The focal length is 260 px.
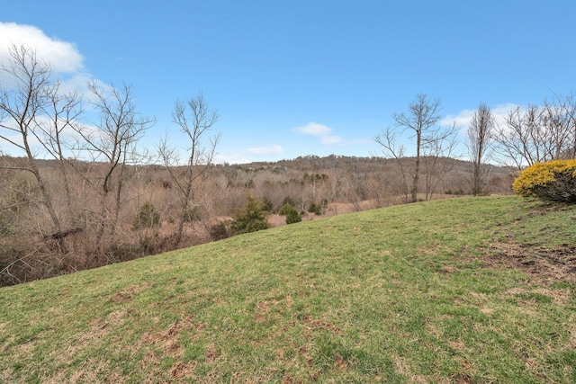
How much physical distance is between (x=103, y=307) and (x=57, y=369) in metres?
1.24

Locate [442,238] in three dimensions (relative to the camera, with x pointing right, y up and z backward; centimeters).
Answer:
(296, -90, -491)

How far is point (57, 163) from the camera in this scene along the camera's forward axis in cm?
967

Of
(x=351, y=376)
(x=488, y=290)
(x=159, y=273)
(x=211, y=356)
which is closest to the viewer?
(x=351, y=376)

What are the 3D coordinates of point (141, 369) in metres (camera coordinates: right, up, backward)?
(-1.26, -1.53, -2.21)

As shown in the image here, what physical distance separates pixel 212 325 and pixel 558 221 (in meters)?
5.94

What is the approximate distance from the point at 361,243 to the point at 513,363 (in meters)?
3.53

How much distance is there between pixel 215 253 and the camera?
6.18m

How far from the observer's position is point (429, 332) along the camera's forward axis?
2.27 metres

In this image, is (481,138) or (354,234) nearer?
(354,234)

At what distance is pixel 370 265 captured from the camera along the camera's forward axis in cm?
405

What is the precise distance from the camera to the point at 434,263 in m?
3.83

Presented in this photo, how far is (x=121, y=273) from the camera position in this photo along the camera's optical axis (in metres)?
5.14

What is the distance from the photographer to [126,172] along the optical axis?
34.8ft

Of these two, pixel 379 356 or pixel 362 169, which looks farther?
pixel 362 169

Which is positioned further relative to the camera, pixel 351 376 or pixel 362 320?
pixel 362 320

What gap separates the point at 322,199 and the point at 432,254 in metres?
21.1

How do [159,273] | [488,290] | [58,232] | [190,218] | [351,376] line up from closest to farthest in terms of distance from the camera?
[351,376] → [488,290] → [159,273] → [58,232] → [190,218]

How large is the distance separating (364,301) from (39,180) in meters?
10.3

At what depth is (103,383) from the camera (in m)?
2.09

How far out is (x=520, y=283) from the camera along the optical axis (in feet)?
9.46

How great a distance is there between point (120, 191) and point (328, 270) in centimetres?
966

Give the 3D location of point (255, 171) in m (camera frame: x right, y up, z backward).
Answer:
(-5.73, 3.61, -44.66)
